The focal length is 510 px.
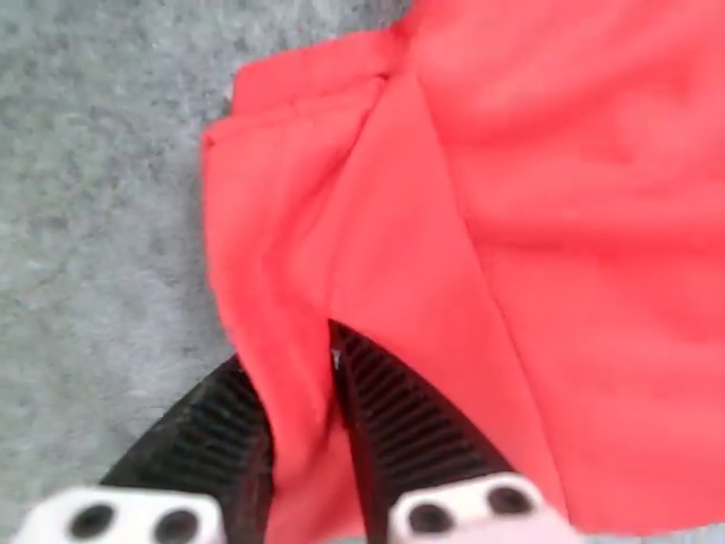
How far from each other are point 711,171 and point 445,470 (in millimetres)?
107

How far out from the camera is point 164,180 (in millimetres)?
120

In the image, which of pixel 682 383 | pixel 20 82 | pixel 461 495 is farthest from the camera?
pixel 682 383

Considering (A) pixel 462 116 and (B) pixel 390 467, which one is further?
(A) pixel 462 116

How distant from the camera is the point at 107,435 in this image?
13.5 cm

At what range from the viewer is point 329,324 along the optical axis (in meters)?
0.128

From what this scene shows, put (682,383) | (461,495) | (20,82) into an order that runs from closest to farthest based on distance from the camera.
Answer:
(461,495) → (20,82) → (682,383)

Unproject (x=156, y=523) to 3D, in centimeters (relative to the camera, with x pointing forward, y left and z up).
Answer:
(7.1, 2.8, -3.5)

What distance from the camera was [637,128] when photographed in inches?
5.11

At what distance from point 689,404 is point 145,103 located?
169mm

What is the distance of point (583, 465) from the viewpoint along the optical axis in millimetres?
153

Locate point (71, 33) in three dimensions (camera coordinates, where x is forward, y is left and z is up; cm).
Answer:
(10.8, 6.0, 4.9)

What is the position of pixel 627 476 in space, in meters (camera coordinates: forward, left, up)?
(0.154, -0.081, -0.063)

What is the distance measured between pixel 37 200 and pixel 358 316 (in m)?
0.078

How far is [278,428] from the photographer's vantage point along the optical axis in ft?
0.346

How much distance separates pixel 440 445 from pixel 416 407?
0.033ft

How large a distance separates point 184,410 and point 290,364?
0.027 meters

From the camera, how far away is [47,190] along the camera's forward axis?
115mm

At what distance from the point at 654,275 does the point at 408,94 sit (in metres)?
0.086

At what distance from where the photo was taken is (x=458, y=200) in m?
0.133

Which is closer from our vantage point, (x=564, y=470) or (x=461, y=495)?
(x=461, y=495)

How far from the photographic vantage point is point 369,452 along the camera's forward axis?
9.0 cm
